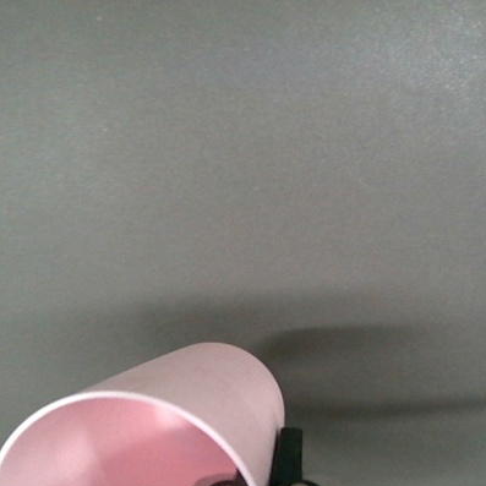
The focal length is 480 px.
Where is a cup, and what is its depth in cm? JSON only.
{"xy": [192, 416], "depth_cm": 11.8}
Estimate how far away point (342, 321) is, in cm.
22.4
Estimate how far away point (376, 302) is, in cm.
22.1
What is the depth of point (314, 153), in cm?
20.9
